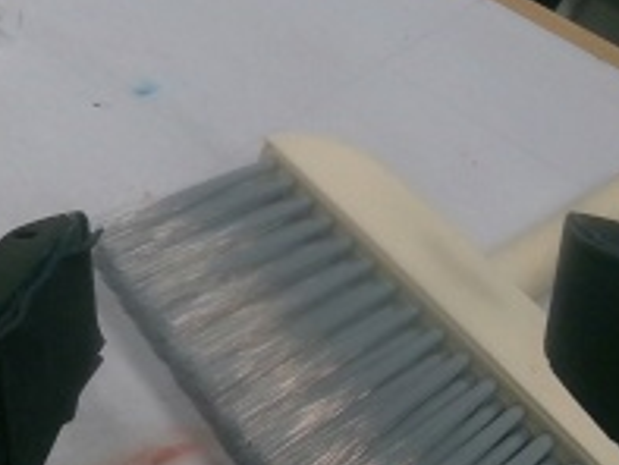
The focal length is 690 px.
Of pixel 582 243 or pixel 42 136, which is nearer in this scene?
pixel 582 243

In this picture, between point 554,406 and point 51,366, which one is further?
point 554,406

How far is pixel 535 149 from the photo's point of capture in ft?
1.062

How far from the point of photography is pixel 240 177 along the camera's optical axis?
0.705 feet

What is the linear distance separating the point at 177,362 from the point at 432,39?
0.861 feet

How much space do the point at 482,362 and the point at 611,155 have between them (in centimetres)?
20.1

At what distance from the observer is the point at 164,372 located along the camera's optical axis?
0.177 meters

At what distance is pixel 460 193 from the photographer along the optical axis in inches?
11.00

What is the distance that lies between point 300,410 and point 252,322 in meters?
0.027

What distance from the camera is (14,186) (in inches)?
8.06

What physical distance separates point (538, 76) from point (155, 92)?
0.734ft

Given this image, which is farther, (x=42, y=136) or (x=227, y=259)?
(x=42, y=136)

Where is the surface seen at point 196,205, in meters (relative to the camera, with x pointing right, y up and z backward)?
(-0.034, 0.008, -0.203)

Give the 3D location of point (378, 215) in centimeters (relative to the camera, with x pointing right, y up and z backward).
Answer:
(2.1, 0.5, -21.1)

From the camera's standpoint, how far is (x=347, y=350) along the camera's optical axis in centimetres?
18.1

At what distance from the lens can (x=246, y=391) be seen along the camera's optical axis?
0.168 meters

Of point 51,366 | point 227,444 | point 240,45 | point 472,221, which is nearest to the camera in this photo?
point 51,366

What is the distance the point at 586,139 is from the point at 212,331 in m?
0.246

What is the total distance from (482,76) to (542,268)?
149mm

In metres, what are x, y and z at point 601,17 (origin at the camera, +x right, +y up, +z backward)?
(0.666, 0.494, -1.604)

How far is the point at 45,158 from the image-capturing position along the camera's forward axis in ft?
0.712

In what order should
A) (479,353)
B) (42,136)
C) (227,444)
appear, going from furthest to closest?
(42,136) > (479,353) > (227,444)

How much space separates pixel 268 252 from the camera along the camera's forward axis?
0.197m
